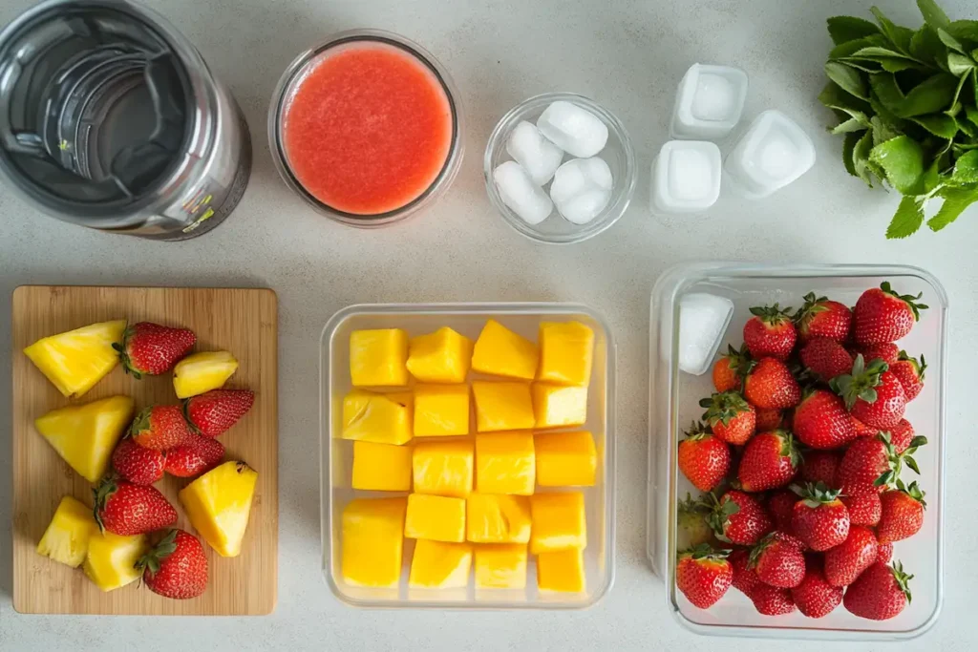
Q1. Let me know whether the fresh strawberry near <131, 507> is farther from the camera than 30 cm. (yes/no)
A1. Yes.

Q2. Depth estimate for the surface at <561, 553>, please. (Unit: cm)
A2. About 55.6 cm.

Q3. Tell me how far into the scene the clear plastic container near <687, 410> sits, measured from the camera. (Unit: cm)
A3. About 56.4 cm.

